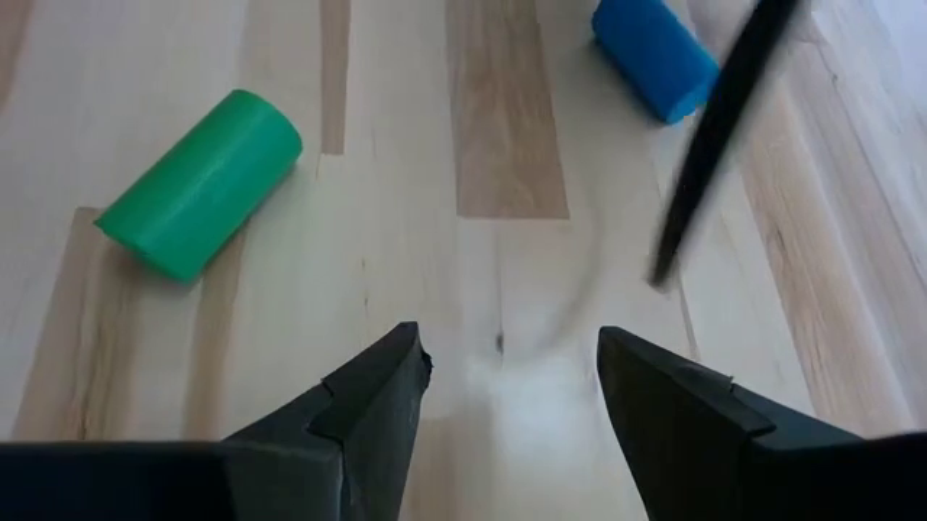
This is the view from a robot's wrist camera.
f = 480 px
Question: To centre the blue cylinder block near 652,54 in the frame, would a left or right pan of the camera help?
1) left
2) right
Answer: 2

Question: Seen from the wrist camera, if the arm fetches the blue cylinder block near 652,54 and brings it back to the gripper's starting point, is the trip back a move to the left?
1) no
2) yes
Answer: 2

